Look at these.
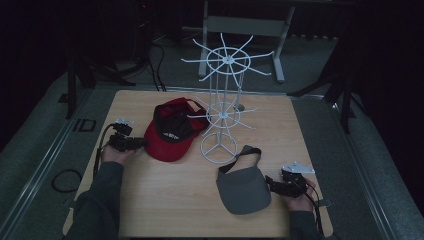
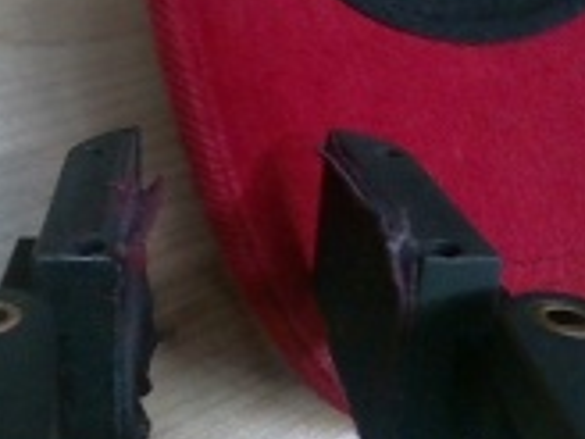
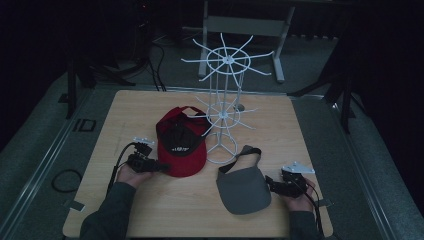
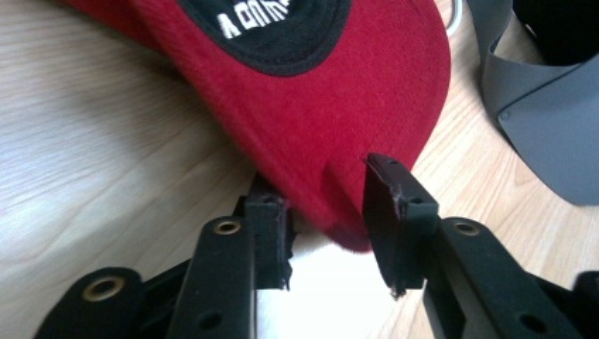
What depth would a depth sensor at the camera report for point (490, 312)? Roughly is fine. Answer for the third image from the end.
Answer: About 8 cm
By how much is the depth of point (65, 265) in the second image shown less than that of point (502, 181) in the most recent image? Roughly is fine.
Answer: 13 cm
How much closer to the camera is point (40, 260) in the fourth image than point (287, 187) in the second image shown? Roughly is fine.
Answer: 4 cm
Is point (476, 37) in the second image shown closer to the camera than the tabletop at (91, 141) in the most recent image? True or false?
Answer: False
